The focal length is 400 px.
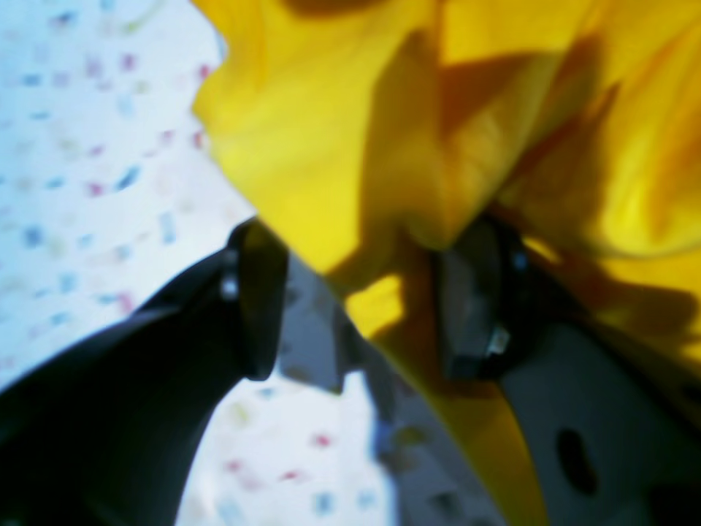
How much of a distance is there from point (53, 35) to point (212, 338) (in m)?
0.22

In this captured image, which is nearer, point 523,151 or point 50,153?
point 523,151

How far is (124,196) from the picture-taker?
19.5 cm

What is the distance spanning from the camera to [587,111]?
97 mm

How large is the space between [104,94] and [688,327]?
0.24 metres

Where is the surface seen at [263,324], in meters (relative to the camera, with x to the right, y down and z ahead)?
(-0.021, 0.015, 0.098)

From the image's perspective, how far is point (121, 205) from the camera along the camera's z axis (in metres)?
0.20

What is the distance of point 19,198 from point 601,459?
302 millimetres

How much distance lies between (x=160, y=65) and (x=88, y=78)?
5.1 centimetres

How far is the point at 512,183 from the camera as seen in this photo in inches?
4.13

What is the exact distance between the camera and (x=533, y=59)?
96 millimetres

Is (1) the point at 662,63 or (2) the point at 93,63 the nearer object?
(1) the point at 662,63

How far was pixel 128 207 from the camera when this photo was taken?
0.20 m

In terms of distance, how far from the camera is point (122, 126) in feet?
0.63

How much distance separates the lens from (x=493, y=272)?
8.0 centimetres

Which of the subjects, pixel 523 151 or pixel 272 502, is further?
pixel 272 502

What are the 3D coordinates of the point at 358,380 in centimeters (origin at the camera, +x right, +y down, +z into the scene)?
(0.3, 4.3, 14.5)
